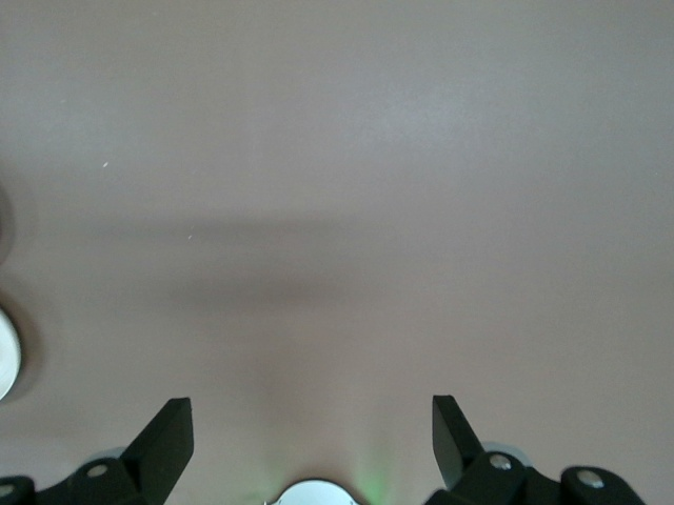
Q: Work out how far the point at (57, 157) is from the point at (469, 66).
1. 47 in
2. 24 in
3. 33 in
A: 2
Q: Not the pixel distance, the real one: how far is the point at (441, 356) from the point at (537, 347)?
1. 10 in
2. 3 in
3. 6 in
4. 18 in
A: 3
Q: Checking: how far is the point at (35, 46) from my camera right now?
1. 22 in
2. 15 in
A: 1
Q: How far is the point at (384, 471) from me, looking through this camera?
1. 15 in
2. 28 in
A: 2
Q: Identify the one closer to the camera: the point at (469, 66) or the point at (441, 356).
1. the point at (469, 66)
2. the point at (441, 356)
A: 1
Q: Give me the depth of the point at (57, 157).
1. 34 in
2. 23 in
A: 2
